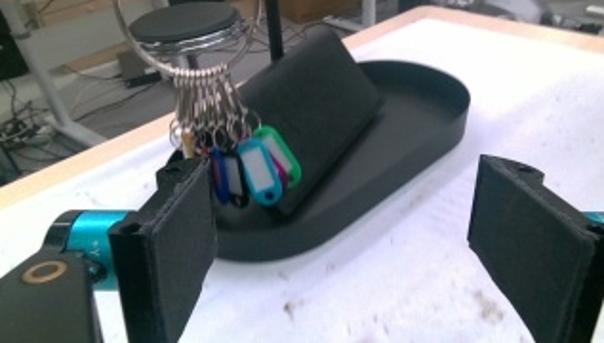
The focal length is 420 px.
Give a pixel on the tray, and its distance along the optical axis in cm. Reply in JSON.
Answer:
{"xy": [399, 141], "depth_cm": 37.9}

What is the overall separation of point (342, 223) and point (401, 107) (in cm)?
19.0

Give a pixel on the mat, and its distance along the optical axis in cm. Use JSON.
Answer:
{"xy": [568, 113], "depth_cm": 39.1}

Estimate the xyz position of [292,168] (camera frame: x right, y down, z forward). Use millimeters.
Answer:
(-7, -2, 293)

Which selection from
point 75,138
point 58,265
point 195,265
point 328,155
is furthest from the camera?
point 75,138

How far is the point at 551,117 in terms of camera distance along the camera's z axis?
15.26 inches

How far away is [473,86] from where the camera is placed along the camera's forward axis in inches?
17.69

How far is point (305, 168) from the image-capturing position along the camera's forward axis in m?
0.32

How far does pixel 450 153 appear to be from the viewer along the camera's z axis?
35.7cm

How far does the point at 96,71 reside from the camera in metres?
2.29

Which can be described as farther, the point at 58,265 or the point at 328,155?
the point at 328,155

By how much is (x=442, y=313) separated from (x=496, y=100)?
270 millimetres

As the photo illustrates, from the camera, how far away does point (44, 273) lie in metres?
0.07

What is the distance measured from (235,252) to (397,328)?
11.1 centimetres

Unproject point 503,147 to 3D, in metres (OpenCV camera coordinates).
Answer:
(0.176, -0.021, 0.356)

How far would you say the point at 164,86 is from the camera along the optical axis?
2.05 m

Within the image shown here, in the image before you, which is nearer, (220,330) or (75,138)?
(220,330)

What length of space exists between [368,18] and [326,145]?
83.33 inches

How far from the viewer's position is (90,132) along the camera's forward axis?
162.2 cm
